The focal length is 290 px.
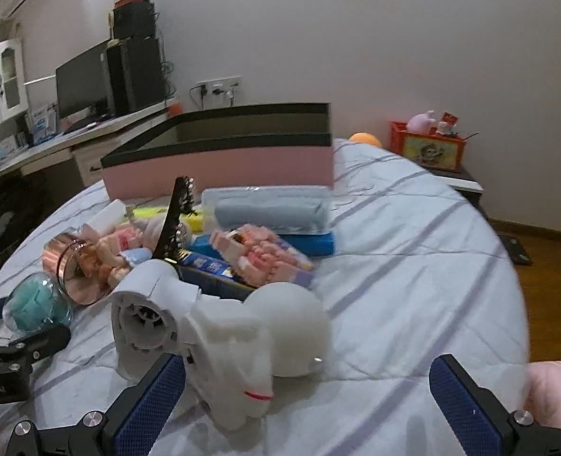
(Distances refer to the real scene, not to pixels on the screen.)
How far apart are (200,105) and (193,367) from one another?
155.2cm

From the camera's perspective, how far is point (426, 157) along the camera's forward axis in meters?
1.15

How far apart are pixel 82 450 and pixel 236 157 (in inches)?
10.84

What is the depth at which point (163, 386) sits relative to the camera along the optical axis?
0.285 feet

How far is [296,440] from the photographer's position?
0.10 m

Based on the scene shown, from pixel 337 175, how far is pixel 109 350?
0.915 ft

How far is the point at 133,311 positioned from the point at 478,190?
126.9 cm

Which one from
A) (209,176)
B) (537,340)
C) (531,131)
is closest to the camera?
(209,176)

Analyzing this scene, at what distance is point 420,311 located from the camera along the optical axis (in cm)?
14.9

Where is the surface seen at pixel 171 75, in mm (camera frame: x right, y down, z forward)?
(-595, -844, 1355)

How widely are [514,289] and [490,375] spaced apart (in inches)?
3.36

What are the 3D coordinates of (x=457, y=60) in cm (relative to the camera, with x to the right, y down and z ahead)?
(81.3, -85.8, 105.5)

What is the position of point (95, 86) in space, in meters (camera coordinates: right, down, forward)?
(-1.039, -0.835, 1.257)

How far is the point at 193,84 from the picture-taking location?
1.37m

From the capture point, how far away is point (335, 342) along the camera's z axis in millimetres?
139

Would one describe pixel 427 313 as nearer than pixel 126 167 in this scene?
Yes

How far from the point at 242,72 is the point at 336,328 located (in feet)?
4.76

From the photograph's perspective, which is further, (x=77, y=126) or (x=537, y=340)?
(x=77, y=126)

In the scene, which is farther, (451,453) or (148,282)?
(148,282)

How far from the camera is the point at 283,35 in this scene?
117.9 centimetres

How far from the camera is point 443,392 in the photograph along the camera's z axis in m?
0.09

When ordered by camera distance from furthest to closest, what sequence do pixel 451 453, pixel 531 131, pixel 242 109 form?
pixel 531 131 > pixel 242 109 > pixel 451 453

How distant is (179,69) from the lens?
52.68 inches
